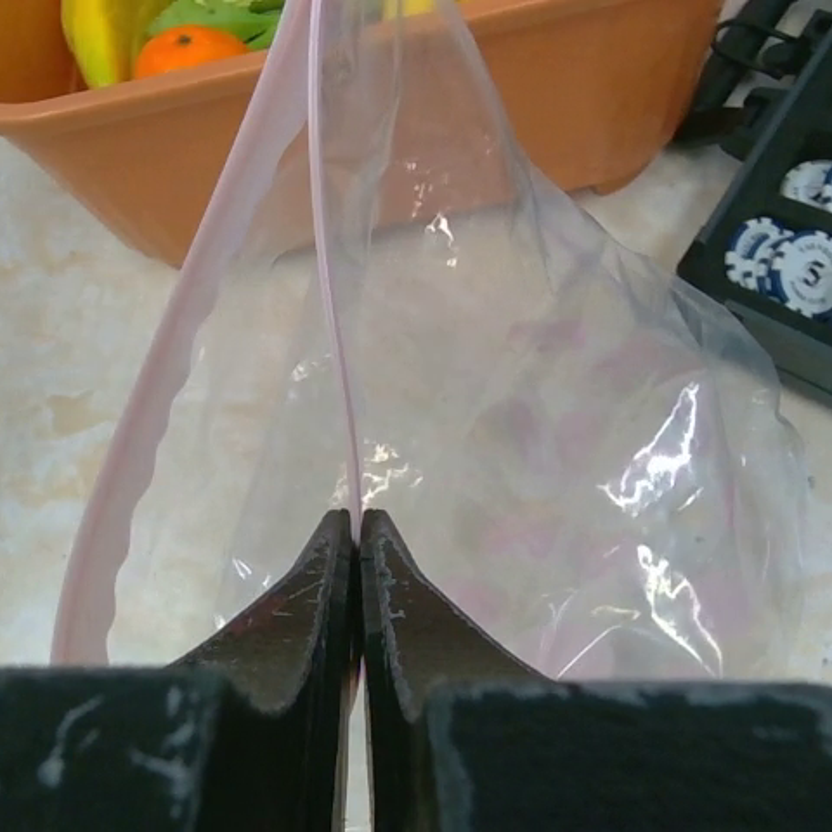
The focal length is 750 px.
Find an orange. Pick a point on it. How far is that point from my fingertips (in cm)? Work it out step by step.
Where the fingertips would meet: at (358, 525), depth ≈ 14.9 cm
Orange: at (181, 47), depth ≈ 40.6 cm
Forward = object depth − fingertip depth = 40.6 − 14.9 = 25.7 cm
Right of the fingertips ≈ -10.4 cm
Down from the fingertips ≈ -22.4 cm
Straight-line distance = √(forward² + right² + down²) = √(25.7² + (-10.4)² + (-22.4)²) = 35.6 cm
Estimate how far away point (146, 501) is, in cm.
42.2
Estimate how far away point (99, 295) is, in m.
0.477
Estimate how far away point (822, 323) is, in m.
0.341
